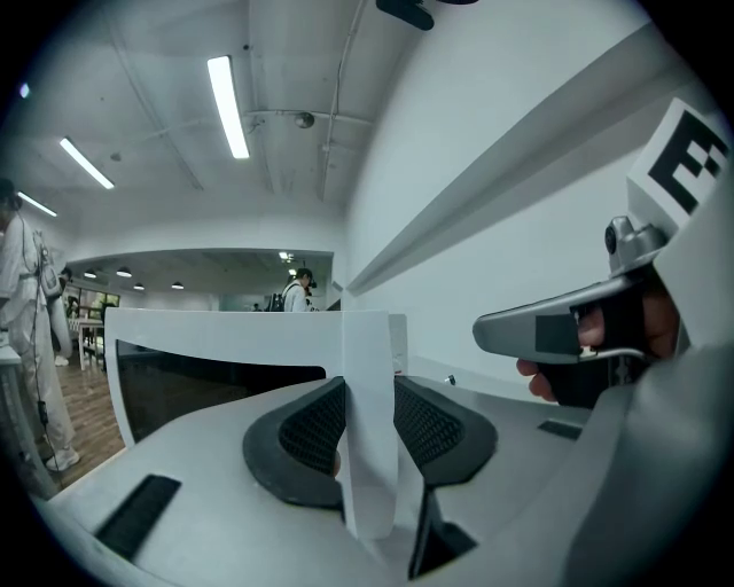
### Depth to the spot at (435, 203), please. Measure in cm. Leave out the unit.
68.5

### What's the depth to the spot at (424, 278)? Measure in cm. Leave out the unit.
100.9

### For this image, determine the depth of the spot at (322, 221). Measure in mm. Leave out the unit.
2845

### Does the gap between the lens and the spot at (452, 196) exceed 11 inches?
Yes.

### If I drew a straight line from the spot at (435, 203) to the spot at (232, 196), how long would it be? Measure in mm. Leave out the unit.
3519

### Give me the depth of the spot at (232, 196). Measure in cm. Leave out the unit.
241.6

